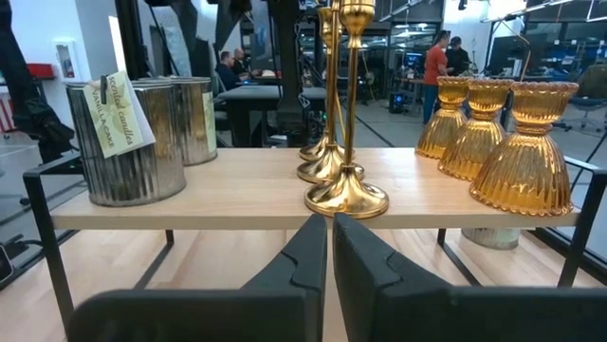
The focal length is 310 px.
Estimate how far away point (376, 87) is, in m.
5.66
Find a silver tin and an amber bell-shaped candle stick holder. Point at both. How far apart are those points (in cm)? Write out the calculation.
Silver tin: pixel (134, 179), depth ~ 23.5 cm
Amber bell-shaped candle stick holder: pixel (519, 184), depth ~ 23.5 cm
Gap in the image plane ~ 29.6 cm
Depth gap = 23.5 - 23.5 = 0.0 cm
Distance = sqrt(gap in the image plane**2 + depth gap**2) = sqrt(29.6**2 + 0.0**2) = 29.6 cm
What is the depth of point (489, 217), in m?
0.23
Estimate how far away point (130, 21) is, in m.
0.68
